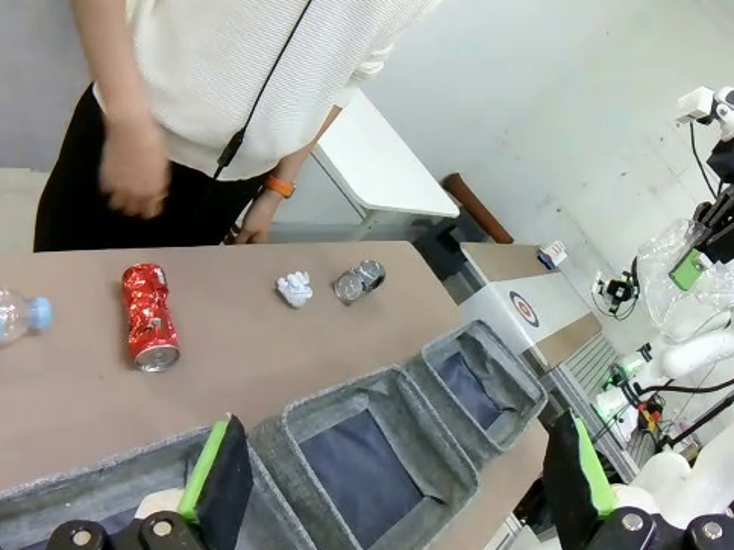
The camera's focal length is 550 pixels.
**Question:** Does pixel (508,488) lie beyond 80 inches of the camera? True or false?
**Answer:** false

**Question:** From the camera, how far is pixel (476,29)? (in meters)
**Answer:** 2.337 meters

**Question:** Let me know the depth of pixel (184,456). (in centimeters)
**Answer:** 50.8 centimeters

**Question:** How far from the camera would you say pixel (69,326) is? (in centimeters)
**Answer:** 53.7 centimeters

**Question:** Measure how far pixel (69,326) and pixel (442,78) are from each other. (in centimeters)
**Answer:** 238.4 centimeters

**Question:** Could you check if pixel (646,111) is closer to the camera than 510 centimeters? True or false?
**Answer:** true

